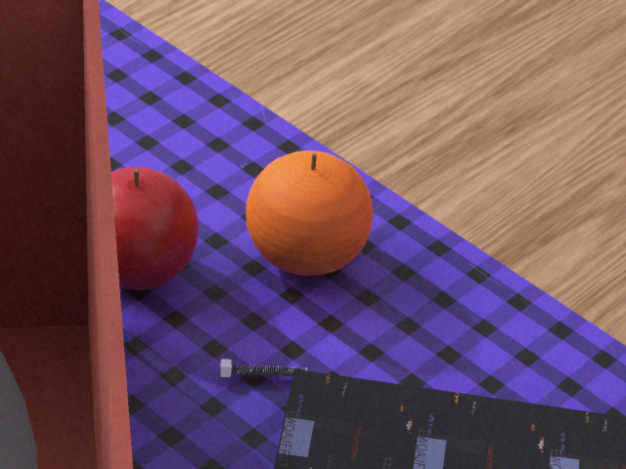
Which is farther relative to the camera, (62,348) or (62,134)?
(62,348)

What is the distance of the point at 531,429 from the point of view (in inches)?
39.14

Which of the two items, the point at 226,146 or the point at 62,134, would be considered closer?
the point at 62,134

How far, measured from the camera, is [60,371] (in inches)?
40.11

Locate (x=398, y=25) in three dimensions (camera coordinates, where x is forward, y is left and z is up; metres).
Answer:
(2.555, -0.109, 0.266)

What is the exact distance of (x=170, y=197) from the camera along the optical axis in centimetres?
104.1

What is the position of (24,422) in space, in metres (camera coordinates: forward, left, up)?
(0.750, 0.108, -0.070)

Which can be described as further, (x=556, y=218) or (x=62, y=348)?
(x=556, y=218)

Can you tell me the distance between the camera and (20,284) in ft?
3.34

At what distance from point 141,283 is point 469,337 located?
17.5 cm

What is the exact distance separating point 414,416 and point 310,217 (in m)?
0.12

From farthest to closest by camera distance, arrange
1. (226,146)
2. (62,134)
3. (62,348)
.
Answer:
(226,146)
(62,348)
(62,134)

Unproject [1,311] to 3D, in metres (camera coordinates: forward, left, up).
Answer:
(1.030, 0.160, -0.039)

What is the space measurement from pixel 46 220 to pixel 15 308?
0.06m

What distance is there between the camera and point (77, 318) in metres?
1.04

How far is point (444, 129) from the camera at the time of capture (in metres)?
2.41

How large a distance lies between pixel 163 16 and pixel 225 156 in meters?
1.41

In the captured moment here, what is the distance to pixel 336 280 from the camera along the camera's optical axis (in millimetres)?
1085

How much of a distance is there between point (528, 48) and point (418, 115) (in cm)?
20.6

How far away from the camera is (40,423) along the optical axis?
3.256 feet

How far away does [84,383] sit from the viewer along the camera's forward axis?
101.4 cm

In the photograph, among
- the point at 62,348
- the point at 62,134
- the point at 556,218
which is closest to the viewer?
the point at 62,134

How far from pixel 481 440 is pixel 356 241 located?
13.5 centimetres
